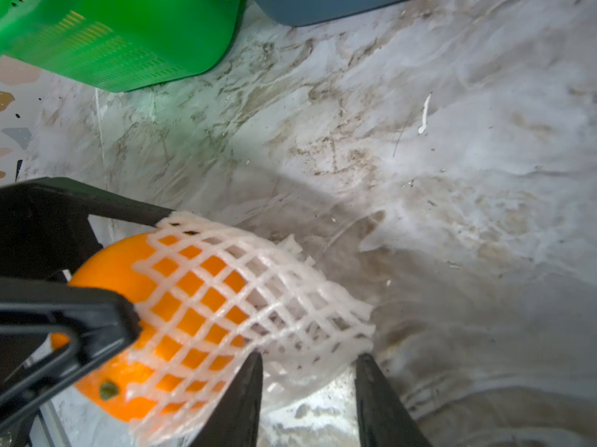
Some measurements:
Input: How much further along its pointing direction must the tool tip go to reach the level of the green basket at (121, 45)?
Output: 13.8 cm
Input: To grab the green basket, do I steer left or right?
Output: Left
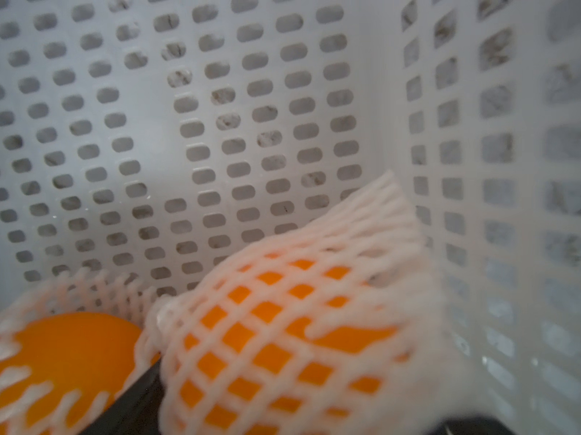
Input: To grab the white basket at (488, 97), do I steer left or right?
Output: Right
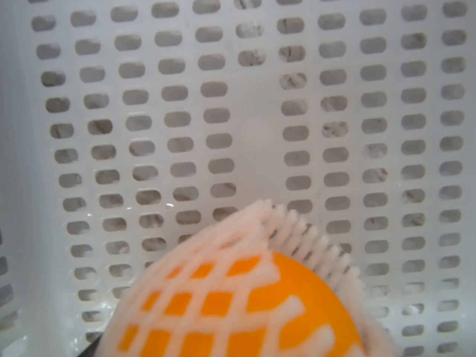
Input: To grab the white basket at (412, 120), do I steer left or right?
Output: Right
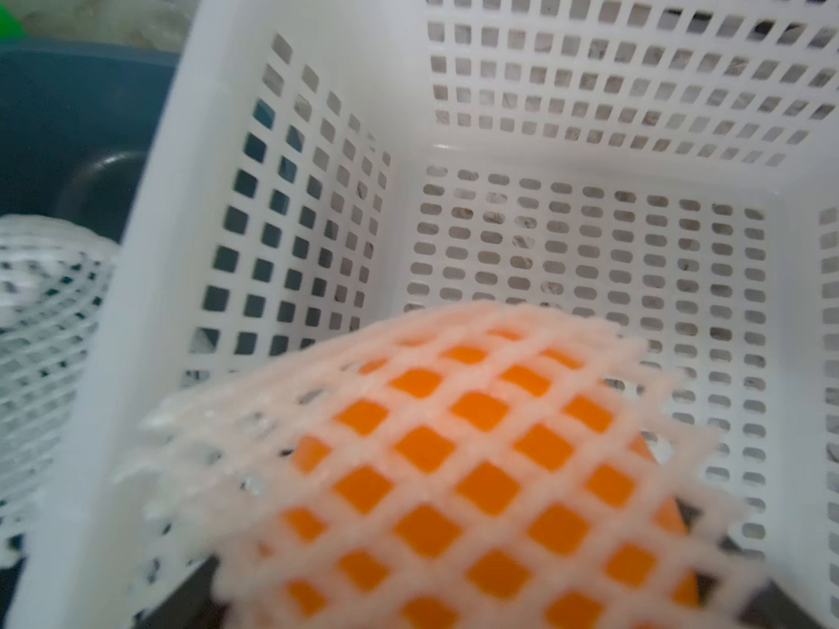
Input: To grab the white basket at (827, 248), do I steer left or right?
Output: Right
